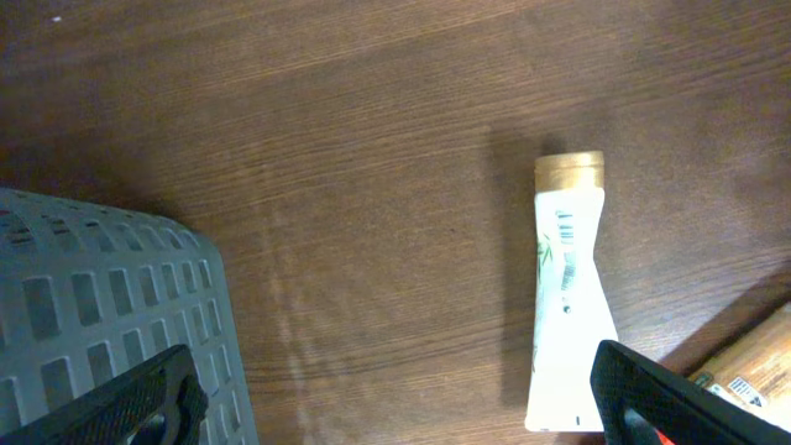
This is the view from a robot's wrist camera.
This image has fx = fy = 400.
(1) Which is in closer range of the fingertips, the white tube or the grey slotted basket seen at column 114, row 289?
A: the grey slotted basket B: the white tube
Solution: A: the grey slotted basket
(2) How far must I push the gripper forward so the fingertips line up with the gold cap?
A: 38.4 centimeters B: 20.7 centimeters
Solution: B: 20.7 centimeters
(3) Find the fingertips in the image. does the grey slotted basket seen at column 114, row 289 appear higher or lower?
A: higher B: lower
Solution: A: higher
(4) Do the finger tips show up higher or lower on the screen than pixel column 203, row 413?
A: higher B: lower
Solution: A: higher
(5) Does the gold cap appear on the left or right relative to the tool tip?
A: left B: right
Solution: B: right
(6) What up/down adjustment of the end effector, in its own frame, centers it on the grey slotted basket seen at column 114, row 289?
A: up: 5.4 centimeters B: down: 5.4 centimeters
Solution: B: down: 5.4 centimeters
